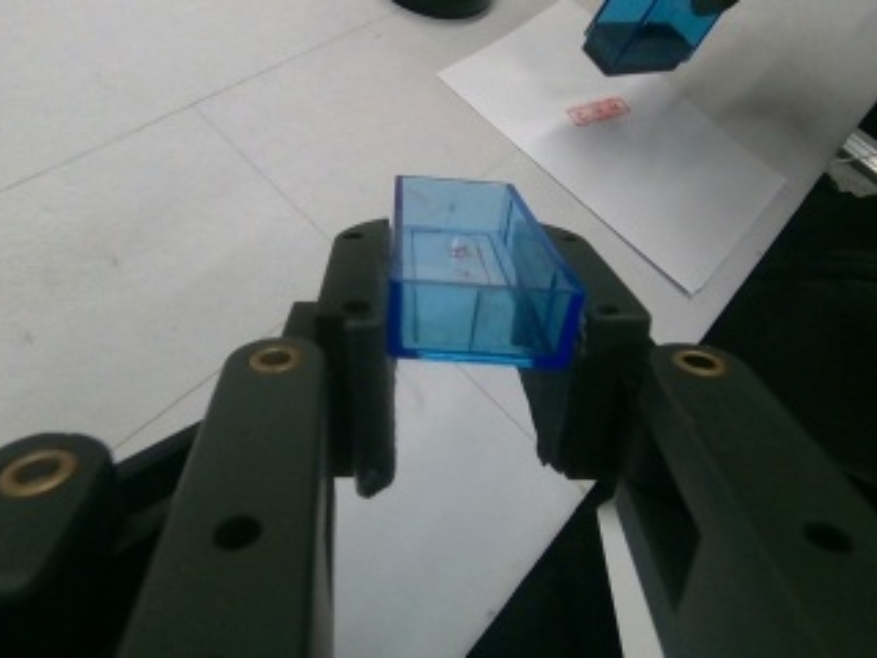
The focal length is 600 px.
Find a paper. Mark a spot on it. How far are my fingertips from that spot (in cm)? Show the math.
Where the fingertips would meet: pixel (440, 303), depth ≈ 10.8 cm
Paper: pixel (653, 168), depth ≈ 27.5 cm
Ahead = object depth - fingertip depth = 27.5 - 10.8 = 16.7 cm
Right of the fingertips ≈ 10.6 cm
Down from the fingertips ≈ -7.0 cm
Straight-line distance = √(ahead² + right² + down²) = √(16.7² + 10.6² + (-7.0)²) = 21.0 cm
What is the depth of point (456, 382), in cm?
20.0
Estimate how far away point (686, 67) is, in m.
0.319
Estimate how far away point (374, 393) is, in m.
0.088
